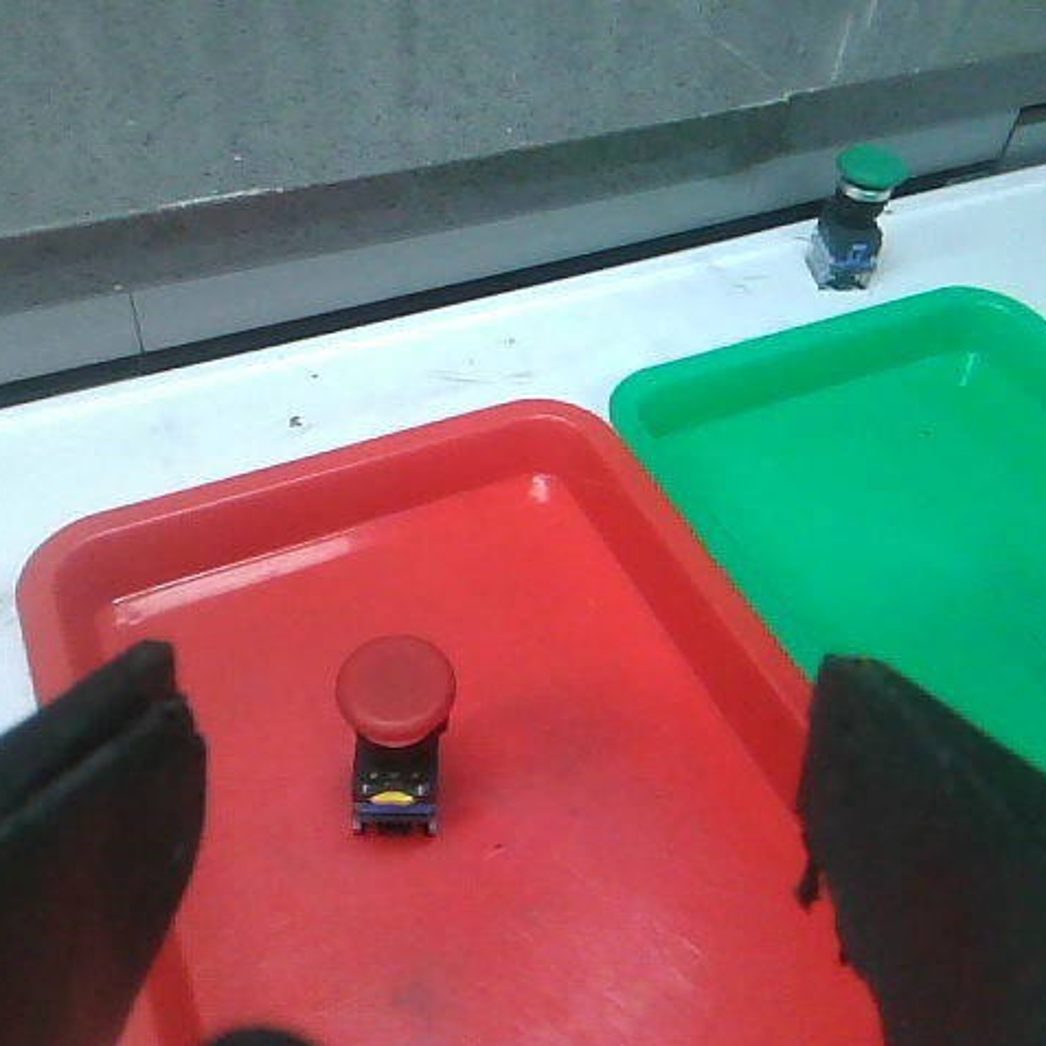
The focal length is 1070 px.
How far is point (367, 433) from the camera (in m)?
0.535
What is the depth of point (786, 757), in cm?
40.0
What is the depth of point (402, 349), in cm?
58.3
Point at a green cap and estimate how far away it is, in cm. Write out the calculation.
Position in the image: (869, 165)
Endpoints: (838, 167), (906, 167)
Size in the image = 906 - 838 = 68 px
True size ≈ 3.8 cm
Depth = focal length × true size / size in the image = 1070 × 3.8 / 68 = 59.8 cm
